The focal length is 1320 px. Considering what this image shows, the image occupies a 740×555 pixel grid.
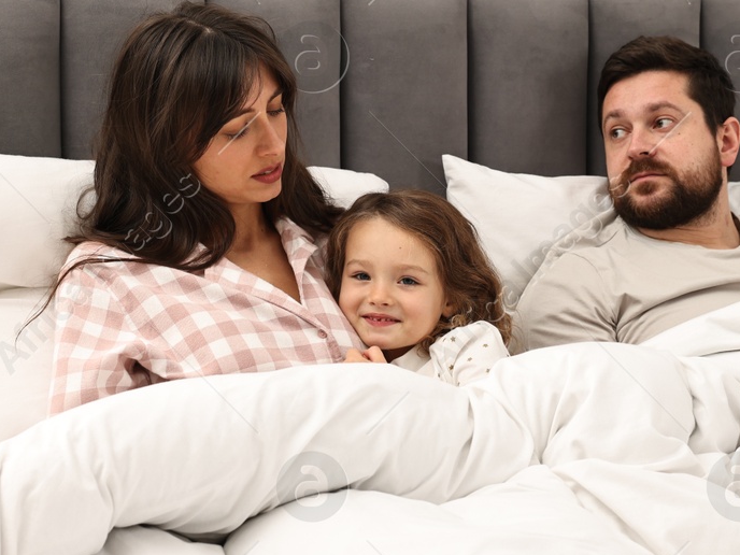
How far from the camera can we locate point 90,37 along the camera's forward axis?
1.78 m

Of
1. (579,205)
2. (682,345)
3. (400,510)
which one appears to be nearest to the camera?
(400,510)

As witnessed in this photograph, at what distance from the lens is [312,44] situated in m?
1.88

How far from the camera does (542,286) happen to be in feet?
6.00

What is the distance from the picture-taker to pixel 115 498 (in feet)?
3.62

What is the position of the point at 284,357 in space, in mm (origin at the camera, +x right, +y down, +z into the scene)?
(-98, 94, 1568)

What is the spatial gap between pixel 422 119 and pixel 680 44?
40 centimetres

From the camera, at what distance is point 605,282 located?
1852 millimetres

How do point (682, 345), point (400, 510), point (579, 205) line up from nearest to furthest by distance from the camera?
point (400, 510) < point (682, 345) < point (579, 205)

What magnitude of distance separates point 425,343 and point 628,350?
0.36m

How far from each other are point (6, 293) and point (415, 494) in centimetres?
66

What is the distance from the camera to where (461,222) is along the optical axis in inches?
68.1

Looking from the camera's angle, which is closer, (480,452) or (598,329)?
(480,452)

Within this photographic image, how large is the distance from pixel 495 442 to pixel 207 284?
0.47 meters

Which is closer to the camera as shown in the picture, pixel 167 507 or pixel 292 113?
pixel 167 507

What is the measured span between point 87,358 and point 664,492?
2.16ft

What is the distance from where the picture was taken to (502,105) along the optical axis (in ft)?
6.55

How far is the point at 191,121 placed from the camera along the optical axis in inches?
63.3

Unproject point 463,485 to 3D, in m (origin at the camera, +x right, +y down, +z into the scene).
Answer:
(0.09, 0.20, 1.26)

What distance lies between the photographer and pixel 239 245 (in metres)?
1.72

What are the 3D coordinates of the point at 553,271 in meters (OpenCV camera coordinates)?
(0.26, -0.01, 1.85)

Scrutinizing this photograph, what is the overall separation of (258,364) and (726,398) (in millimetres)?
531
